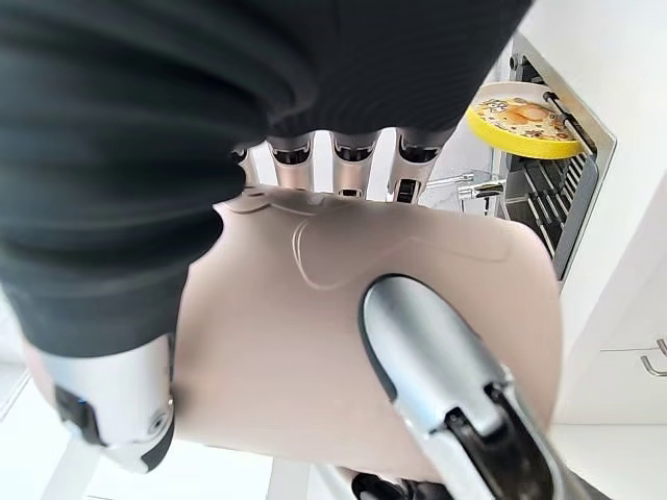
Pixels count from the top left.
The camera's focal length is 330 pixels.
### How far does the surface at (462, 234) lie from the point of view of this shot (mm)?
Somewhere near 110 millimetres.

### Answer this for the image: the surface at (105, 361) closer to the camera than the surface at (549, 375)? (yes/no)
Yes

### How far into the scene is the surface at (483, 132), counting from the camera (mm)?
Somewhere near 486 millimetres.

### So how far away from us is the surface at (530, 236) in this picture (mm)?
Maybe 115 millimetres.

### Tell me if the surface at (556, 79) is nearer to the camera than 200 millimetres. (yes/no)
No

